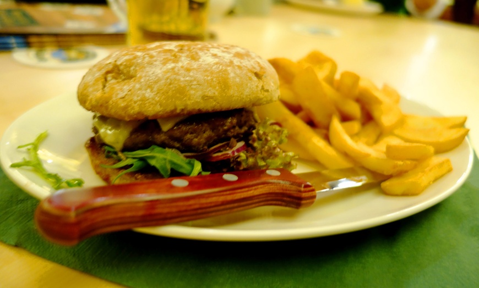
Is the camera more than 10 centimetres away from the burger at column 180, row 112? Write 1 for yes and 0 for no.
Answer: 1
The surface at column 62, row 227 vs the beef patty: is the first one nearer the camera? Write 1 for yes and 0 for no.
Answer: 1
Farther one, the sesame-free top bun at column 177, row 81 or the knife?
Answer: The sesame-free top bun
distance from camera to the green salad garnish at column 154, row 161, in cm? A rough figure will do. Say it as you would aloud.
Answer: Twenty-six centimetres
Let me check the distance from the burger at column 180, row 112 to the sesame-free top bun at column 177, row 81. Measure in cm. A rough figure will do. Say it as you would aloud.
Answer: Two centimetres
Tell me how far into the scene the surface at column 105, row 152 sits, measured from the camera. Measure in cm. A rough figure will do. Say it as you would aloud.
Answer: Twenty-eight centimetres
